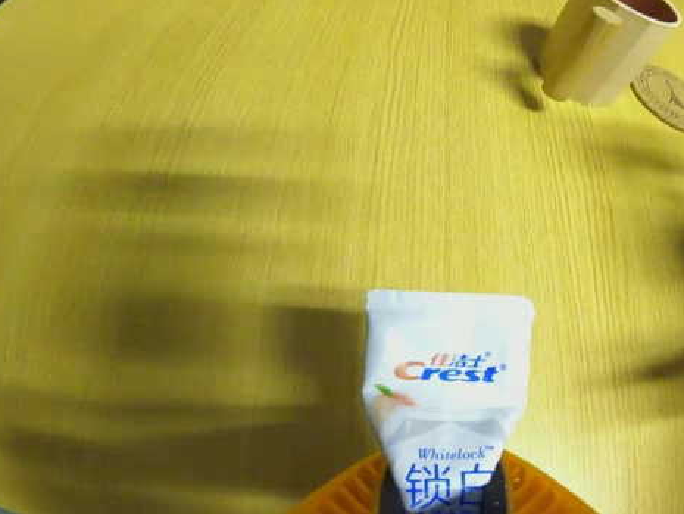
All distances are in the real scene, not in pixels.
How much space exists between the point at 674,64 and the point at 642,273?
11.62 inches

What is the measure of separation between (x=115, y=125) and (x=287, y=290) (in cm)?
16.4

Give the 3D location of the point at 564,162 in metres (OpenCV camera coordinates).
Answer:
(0.138, -0.069, 0.268)

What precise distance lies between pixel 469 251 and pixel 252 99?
0.546 feet

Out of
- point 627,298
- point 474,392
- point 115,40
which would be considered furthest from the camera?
point 115,40

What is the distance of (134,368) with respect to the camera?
20.3 cm

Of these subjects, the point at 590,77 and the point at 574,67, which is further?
the point at 590,77

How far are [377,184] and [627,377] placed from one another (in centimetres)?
18.1

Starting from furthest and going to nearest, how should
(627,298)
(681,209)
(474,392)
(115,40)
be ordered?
(115,40), (681,209), (627,298), (474,392)

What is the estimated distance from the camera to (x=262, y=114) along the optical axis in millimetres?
267

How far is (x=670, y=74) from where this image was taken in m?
0.331

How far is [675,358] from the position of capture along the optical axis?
21.5 centimetres

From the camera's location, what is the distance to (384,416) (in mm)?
122

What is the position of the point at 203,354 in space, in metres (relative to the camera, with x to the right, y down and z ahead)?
(-0.066, 0.050, 0.208)

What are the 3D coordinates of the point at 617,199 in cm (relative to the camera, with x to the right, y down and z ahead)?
(17.2, -4.2, 25.9)

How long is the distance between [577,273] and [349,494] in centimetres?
18.9

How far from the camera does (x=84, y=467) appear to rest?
0.594ft

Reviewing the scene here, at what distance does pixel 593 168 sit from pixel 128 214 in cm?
28.3

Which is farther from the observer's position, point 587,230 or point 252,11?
point 252,11

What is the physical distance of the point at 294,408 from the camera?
0.200 m

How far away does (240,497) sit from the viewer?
0.182 metres

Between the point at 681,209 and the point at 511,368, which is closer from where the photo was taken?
the point at 511,368

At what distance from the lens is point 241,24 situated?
30.5cm
